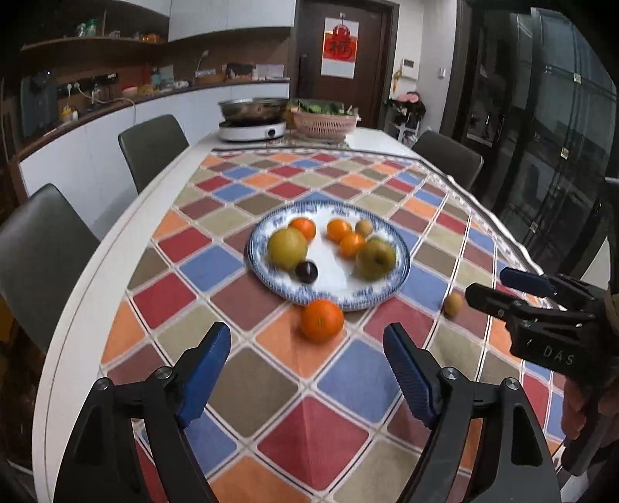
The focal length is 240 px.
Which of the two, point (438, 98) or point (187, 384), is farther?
point (438, 98)

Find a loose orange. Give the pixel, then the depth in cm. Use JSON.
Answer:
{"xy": [321, 320], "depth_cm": 20.5}

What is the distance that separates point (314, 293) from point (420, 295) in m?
0.136

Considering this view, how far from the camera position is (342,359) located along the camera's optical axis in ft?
0.691

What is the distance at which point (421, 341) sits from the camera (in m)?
0.226

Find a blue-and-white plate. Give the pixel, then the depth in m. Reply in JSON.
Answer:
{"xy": [335, 264], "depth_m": 0.301}

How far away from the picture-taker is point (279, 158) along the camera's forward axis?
0.600 metres

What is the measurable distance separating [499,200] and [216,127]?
2.181 metres

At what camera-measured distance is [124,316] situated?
0.217m

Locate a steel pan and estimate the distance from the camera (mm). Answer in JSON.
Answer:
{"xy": [251, 116], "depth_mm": 664}

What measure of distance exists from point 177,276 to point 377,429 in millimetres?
279

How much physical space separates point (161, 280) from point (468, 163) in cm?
90.8

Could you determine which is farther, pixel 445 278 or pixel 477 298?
pixel 445 278

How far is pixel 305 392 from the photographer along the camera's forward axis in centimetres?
18.5

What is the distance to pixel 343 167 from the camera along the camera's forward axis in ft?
1.898

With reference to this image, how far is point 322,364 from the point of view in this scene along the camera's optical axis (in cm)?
20.6

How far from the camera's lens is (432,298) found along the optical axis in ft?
0.886

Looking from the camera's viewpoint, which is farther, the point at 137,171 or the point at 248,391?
the point at 137,171

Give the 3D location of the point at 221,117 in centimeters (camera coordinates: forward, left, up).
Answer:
(157.8, 69.3, 118.6)

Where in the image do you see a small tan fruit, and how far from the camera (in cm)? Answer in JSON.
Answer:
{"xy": [453, 305], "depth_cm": 24.0}

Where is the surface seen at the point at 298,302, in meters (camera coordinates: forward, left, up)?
(0.242, 0.009, -0.040)
